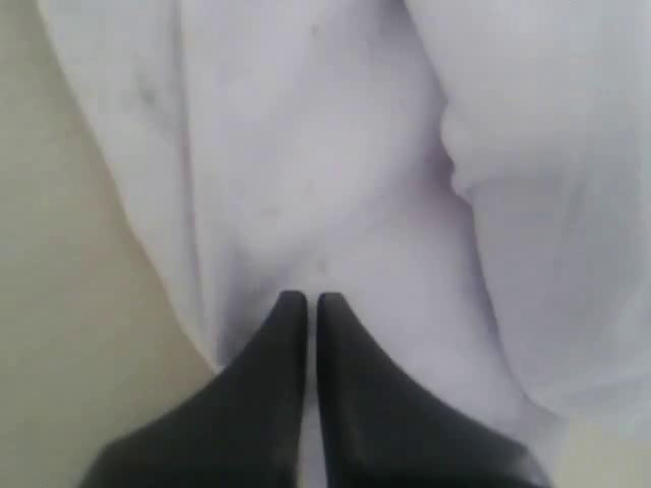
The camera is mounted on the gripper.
For this photo, is the point at x=286, y=72 or the point at x=483, y=466 closer to the camera?
[A] the point at x=483, y=466
[B] the point at x=286, y=72
Answer:
A
Give the 3D distance separating the point at x=483, y=466 and the point at x=332, y=263.
[A] 97 millimetres
[B] 154 millimetres
[C] 61 millimetres
Answer:
A
Between the point at x=281, y=214 and the point at x=351, y=417, which is nearer the lens?
[A] the point at x=351, y=417
[B] the point at x=281, y=214
Answer:
A
camera to the point at x=332, y=263 distance pls
[A] 341 millimetres
[B] 224 millimetres
[C] 147 millimetres
[D] 518 millimetres
Answer:
C
How much extra depth does the point at x=423, y=272 have over the point at x=184, y=28?
[A] 90 millimetres
[B] 43 millimetres
Answer:
B
From the point at x=351, y=417, how far is the point at x=286, y=72?
[A] 67 millimetres
[B] 97 millimetres
[C] 47 millimetres
[D] 33 millimetres
Answer:
B
